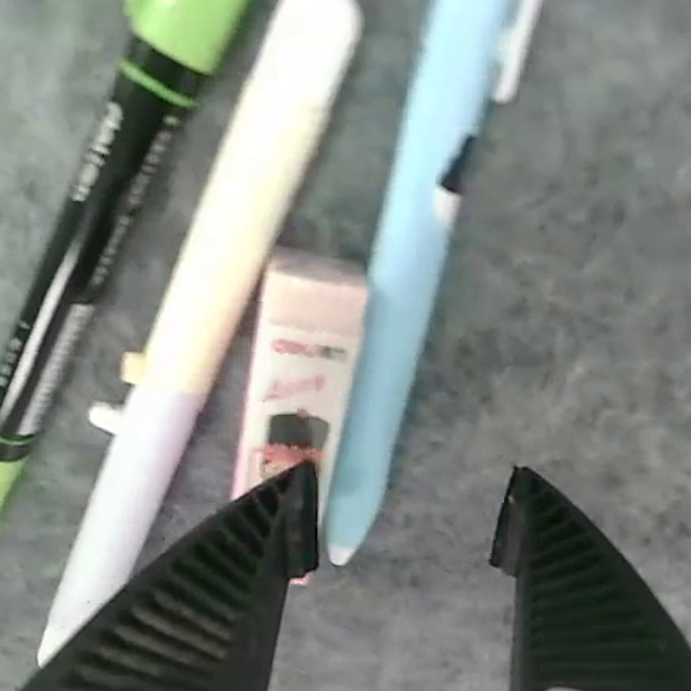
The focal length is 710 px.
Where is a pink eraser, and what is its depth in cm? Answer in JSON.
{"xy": [291, 409], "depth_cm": 11.6}
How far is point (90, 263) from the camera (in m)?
0.112
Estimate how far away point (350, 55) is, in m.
0.107
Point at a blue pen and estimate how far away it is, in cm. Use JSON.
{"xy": [405, 267], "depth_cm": 11.1}
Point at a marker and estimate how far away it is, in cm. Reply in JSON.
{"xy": [84, 267], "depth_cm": 11.2}
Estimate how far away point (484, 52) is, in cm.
9.9
